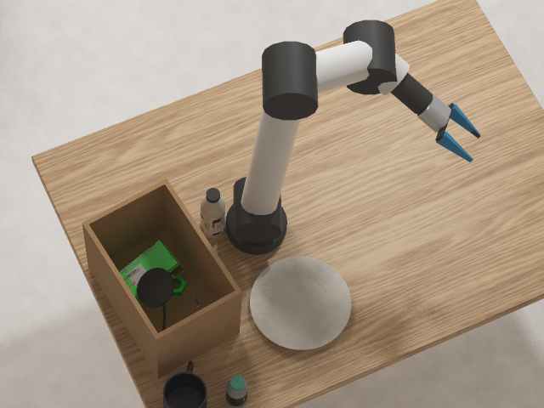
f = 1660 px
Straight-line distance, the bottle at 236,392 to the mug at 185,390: fourteen centimetres.
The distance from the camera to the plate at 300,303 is three hundred fifty-eight centimetres.
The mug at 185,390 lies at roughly three hundred forty-eight centimetres from the camera.
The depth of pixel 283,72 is three hundred four centimetres.
